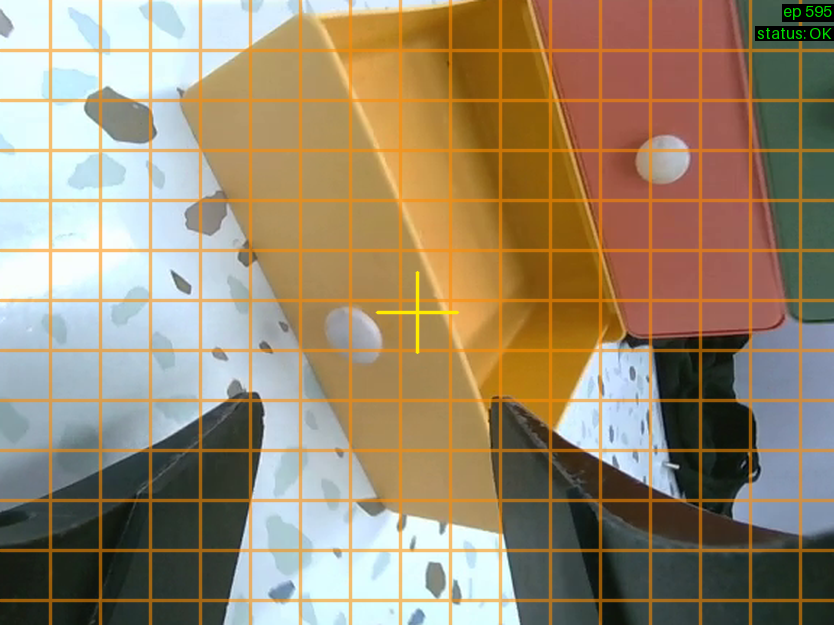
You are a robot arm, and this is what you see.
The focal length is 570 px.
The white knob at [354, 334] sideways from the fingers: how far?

Looks like 0.009 meters left.

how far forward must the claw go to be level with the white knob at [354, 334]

Around 0.039 meters to go.

